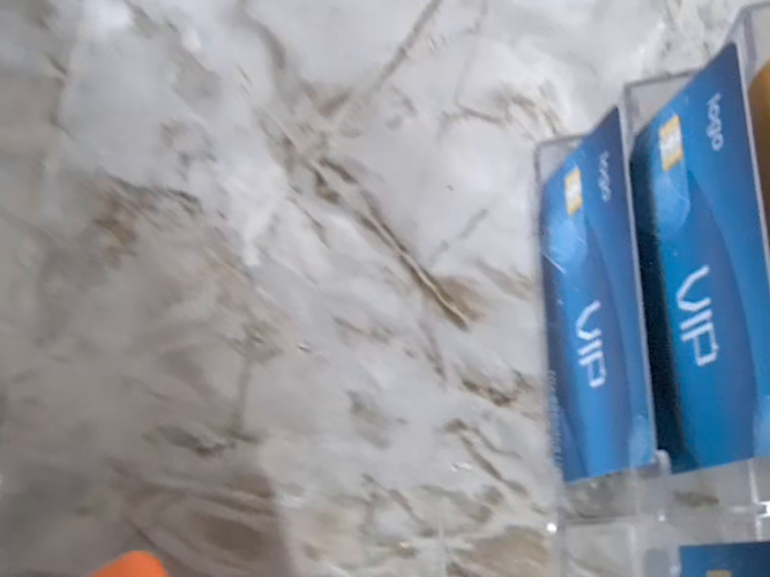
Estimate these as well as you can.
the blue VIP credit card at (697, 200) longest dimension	84 millimeters
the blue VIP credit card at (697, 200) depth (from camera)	181 millimeters
